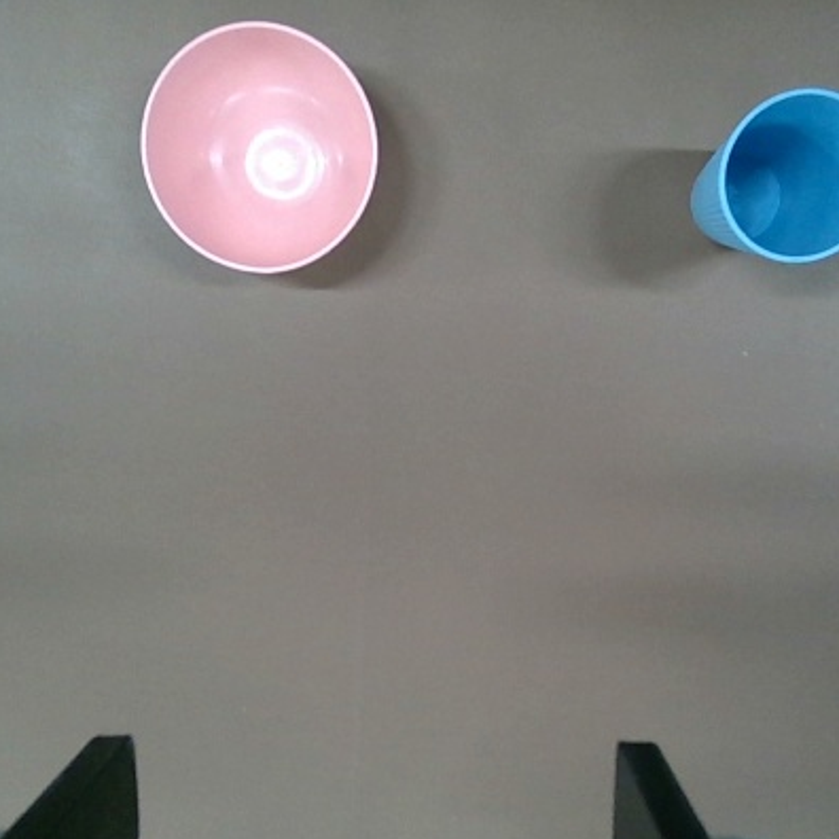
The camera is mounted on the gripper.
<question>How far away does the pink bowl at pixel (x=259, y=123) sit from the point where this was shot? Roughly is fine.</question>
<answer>about 20 in</answer>
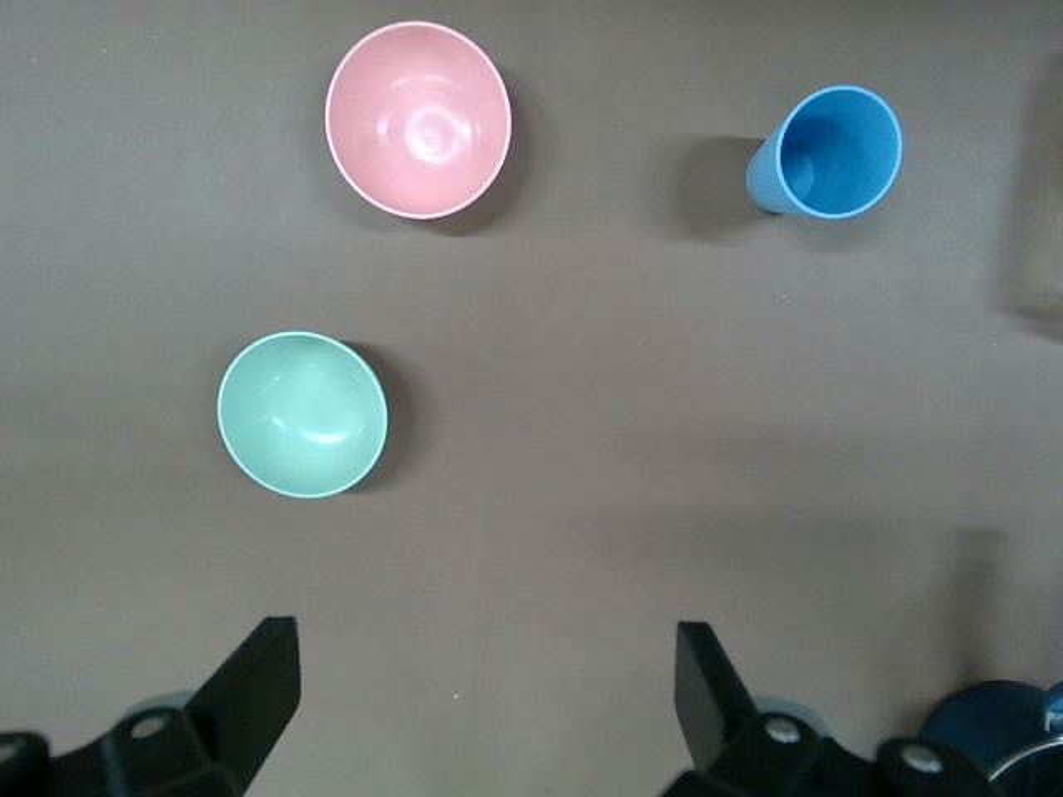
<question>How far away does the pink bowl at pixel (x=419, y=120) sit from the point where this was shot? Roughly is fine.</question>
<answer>about 20 in</answer>
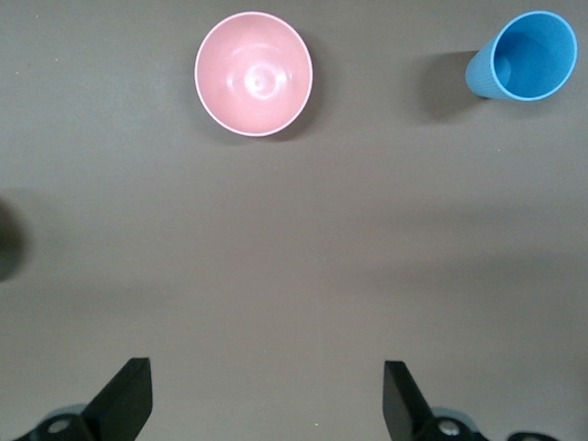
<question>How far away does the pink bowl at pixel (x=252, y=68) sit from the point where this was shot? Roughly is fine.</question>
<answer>about 19 in</answer>
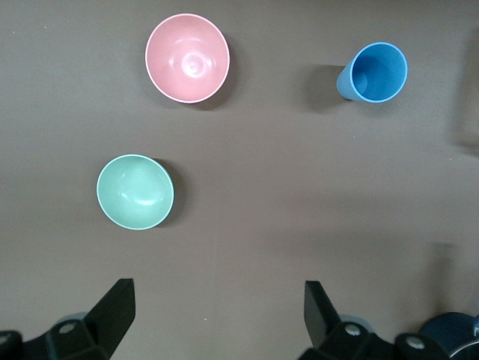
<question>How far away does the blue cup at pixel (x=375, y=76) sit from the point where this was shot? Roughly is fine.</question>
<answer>about 19 in</answer>
